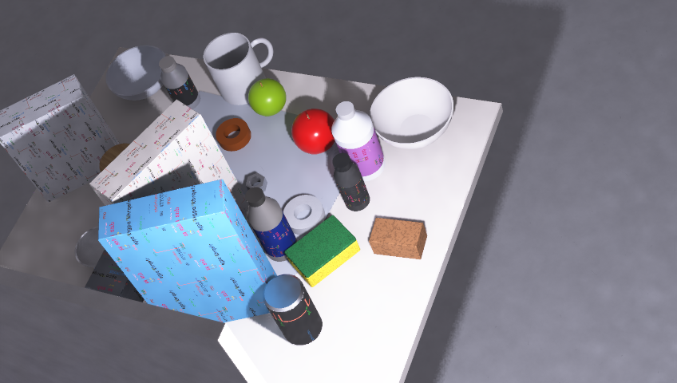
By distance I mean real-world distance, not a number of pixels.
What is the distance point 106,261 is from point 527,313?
3.749 feet

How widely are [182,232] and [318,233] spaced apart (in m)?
0.30

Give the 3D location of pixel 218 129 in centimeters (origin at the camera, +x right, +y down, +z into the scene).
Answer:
(-22.1, -11.4, 206.9)

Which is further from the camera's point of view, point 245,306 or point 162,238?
point 245,306

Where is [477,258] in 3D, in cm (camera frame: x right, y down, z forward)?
(34.2, 16.4, 277.2)

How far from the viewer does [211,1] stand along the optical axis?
3.52 meters

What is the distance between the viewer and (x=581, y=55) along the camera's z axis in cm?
304.9

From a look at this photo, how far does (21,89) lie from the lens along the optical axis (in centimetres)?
350.0

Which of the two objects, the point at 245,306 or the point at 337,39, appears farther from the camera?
the point at 337,39

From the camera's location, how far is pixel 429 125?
6.493 ft

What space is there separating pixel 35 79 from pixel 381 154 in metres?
1.91

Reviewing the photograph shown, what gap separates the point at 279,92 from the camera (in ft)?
6.70

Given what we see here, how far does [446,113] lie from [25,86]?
6.369 feet

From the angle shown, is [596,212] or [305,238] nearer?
[305,238]

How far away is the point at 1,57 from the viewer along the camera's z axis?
3609 mm

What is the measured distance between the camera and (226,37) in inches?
82.26

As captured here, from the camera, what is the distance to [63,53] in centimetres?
354.7
